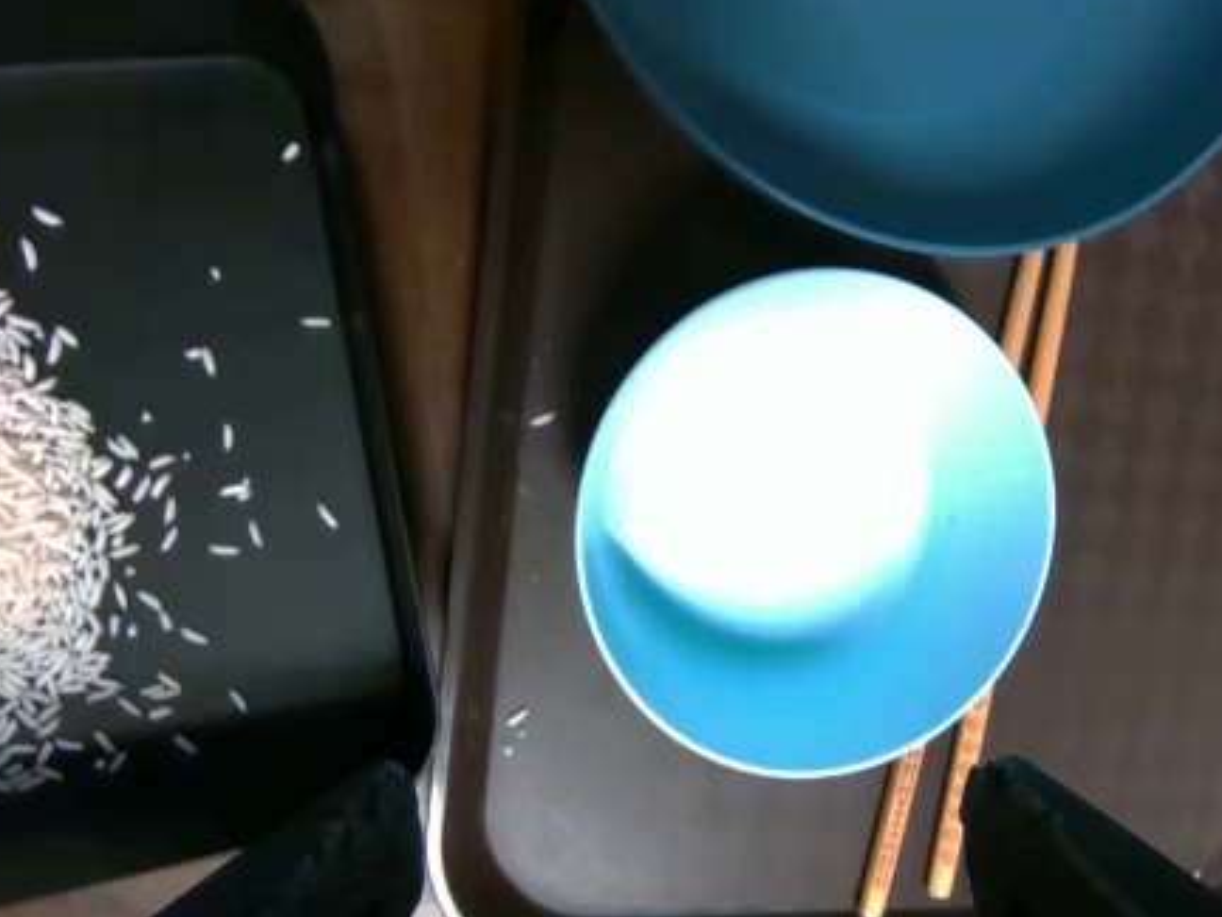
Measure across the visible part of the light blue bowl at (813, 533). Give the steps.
Real span: about 12.1 cm
Opposite edges: (814, 270), (814, 776)
Span in pixels = 776 - 270 = 506 px
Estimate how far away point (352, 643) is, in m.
0.235
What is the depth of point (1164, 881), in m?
0.067
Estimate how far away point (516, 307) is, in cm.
23.6
